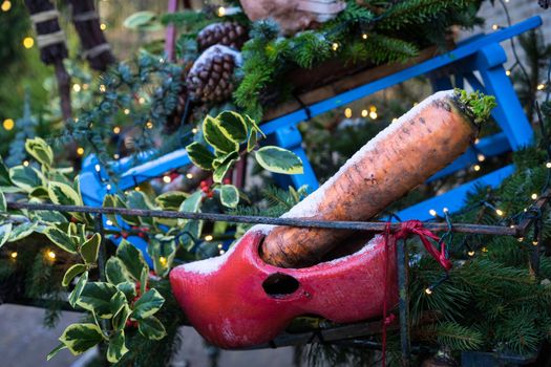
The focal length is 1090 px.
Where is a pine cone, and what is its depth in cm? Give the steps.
Position in the image: (213, 74)
Edges: (196, 100), (230, 48)
Apparent size = √((230 - 196)² + (100 - 48)²) = 62 px
True size ≈ 7.2 cm
Distance from the camera = focal length × true size / apparent size = 1090 × 7.2 / 62 = 126.6 cm
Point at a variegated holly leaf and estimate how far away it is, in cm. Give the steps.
Position in the image: (80, 338)
Edges: (48, 354), (101, 330)
Apparent size = √((101 - 48)² + (354 - 330)²) = 58 px
True size ≈ 5.8 cm
Distance from the camera = focal length × true size / apparent size = 1090 × 5.8 / 58 = 109.0 cm
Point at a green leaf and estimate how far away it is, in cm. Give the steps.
Position in the image: (279, 160)
Edges: (255, 152), (302, 168)
Apparent size = √((302 - 255)² + (168 - 152)²) = 50 px
True size ≈ 5.2 cm
Distance from the camera = focal length × true size / apparent size = 1090 × 5.2 / 50 = 113.4 cm
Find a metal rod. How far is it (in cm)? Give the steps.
Position in the image: (268, 219)
Edges: (7, 207), (520, 232)
Apparent size = √((520 - 7)² + (232 - 207)²) = 514 px
True size ≈ 44.5 cm
Distance from the camera = focal length × true size / apparent size = 1090 × 44.5 / 514 = 94.4 cm
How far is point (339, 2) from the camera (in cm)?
124.8
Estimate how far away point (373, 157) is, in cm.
97.0
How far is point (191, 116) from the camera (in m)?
1.33
